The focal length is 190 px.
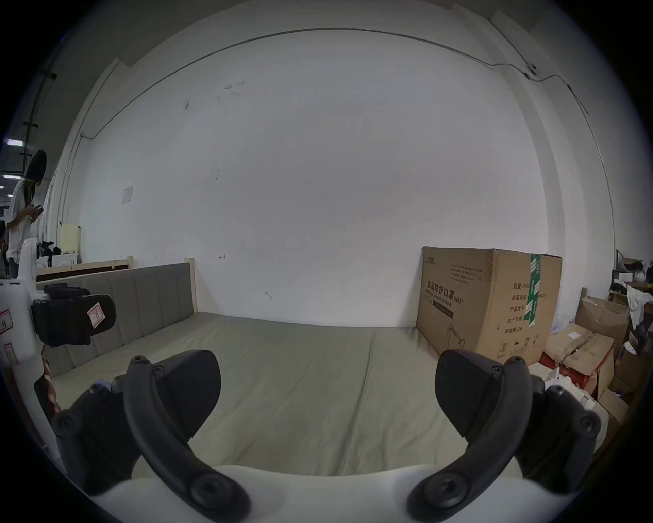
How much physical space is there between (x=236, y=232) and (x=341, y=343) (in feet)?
2.97

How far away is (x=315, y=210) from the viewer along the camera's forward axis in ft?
3.59

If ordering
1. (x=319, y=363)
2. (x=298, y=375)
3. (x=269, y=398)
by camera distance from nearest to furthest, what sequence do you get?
(x=269, y=398)
(x=298, y=375)
(x=319, y=363)

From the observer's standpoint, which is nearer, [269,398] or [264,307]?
[269,398]

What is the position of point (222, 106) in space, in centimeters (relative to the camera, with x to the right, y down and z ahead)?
(-84.2, -125.7, 108.1)

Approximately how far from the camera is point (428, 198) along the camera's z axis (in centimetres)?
103.2

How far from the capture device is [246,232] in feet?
3.72

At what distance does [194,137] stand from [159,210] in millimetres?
672

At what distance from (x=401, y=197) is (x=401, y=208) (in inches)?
2.71

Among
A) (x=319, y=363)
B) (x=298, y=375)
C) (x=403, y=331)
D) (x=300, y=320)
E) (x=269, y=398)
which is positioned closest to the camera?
(x=269, y=398)

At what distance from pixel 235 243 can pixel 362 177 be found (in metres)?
0.88

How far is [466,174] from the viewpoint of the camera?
98.2 centimetres

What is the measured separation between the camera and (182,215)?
3.814 feet

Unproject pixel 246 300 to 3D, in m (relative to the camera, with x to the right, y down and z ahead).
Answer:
(-0.519, 0.247, 1.165)

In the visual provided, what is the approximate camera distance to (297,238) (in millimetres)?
1113

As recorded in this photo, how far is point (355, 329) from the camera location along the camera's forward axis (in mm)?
1065

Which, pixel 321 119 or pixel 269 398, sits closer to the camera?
pixel 269 398

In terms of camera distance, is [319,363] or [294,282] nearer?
[319,363]

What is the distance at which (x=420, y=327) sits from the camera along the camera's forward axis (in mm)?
1020

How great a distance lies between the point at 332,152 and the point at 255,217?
0.62 metres

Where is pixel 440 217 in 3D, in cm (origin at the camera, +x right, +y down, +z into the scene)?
(70.2, -27.0, 103.3)

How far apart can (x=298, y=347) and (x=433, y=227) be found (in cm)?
100.4

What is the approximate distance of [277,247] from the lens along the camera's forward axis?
112.6cm
